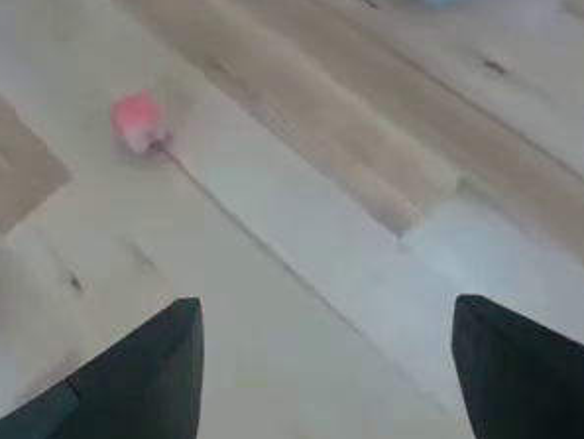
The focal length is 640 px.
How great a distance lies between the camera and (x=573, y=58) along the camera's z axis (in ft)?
1.061

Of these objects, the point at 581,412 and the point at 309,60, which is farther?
the point at 309,60

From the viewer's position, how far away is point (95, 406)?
0.220ft

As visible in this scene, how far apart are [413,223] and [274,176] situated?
0.072 m

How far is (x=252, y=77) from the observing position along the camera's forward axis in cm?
34.3

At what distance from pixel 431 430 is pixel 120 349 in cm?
20.4

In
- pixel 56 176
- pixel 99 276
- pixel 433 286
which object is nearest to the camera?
pixel 433 286

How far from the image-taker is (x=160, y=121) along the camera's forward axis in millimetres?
327

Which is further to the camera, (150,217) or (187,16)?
(187,16)

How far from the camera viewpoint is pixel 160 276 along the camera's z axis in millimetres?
301

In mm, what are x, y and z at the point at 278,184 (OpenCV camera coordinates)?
(-7, -17, 314)

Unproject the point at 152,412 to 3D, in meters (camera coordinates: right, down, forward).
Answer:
(-0.016, 0.023, 0.075)

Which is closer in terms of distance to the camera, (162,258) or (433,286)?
(433,286)

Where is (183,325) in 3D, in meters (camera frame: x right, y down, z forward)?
(-0.016, 0.015, 0.092)

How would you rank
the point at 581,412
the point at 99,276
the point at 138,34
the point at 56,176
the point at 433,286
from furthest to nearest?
the point at 138,34 → the point at 56,176 → the point at 99,276 → the point at 433,286 → the point at 581,412

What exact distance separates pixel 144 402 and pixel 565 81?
30.3 cm

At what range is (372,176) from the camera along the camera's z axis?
0.310m

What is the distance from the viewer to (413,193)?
0.993 feet

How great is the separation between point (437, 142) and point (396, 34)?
71mm

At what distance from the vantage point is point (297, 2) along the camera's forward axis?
14.21 inches

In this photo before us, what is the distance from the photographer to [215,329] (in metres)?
0.287

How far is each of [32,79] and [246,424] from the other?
23.2 centimetres

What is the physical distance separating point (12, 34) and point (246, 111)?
0.162 metres
